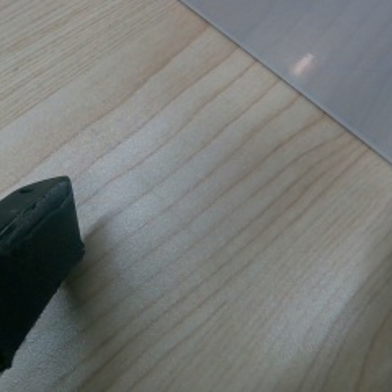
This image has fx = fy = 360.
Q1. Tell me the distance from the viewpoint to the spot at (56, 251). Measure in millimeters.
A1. It's about 79 millimeters away.

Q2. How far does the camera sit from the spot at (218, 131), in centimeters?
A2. That's 11.0 centimeters.

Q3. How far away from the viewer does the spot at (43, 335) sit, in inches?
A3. About 3.6 inches from the camera.

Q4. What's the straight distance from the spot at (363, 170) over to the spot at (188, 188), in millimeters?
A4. I get 52 millimeters.

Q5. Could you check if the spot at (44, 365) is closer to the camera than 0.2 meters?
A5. Yes.

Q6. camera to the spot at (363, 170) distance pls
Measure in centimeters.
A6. 10.1 centimeters, roughly.

